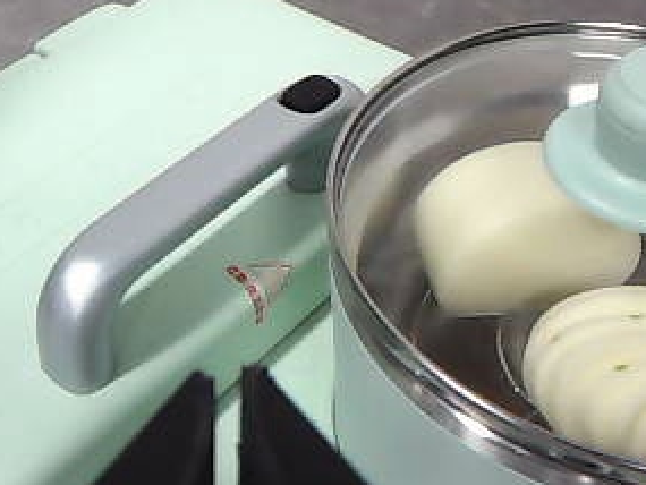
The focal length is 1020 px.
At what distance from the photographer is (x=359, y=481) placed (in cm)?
9.6

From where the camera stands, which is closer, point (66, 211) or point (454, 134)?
point (454, 134)

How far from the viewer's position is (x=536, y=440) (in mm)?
229

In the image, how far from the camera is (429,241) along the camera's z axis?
314 millimetres

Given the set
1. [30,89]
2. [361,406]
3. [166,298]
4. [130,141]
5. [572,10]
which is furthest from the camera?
[572,10]

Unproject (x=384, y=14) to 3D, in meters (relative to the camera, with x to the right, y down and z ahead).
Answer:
(0.036, -0.133, 0.592)

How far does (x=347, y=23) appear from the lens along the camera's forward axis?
587 mm

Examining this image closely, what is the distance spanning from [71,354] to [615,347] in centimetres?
14.7

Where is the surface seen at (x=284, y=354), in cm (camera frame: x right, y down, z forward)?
(-1.3, 3.8, 34.9)

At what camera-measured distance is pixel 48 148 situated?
0.38m

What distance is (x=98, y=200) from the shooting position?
0.35 metres

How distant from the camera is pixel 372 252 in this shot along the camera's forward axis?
29.6 centimetres

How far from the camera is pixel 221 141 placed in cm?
32.0

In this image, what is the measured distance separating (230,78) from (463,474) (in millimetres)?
209

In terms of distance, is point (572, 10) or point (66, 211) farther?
point (572, 10)

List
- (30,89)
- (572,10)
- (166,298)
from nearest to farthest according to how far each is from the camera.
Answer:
1. (166,298)
2. (30,89)
3. (572,10)

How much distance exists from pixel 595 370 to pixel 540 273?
4.1 cm

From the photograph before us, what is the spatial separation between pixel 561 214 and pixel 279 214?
9.3cm

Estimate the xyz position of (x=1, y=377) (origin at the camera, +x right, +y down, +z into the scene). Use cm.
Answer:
(-9.6, 4.0, 30.1)

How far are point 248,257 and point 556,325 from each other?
10.0 centimetres

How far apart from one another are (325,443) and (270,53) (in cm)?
33.2

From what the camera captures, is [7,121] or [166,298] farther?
[7,121]

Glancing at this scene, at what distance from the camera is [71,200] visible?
0.35 m
